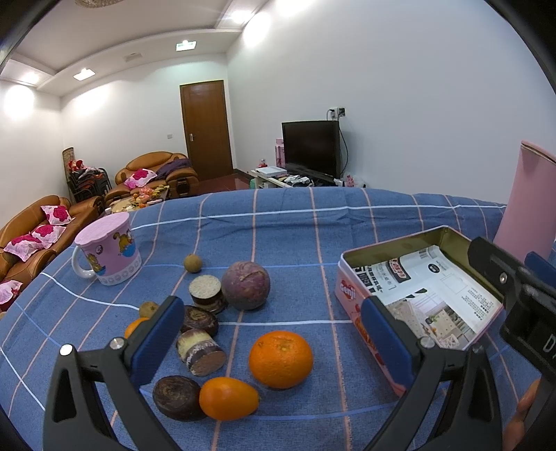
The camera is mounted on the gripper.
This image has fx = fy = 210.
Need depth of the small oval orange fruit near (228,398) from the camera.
105 millimeters
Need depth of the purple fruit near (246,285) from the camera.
186 millimeters
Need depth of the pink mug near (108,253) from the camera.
230 millimeters
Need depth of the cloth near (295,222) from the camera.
306 millimeters
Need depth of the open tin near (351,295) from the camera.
181 millimeters
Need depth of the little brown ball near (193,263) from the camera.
263 millimeters
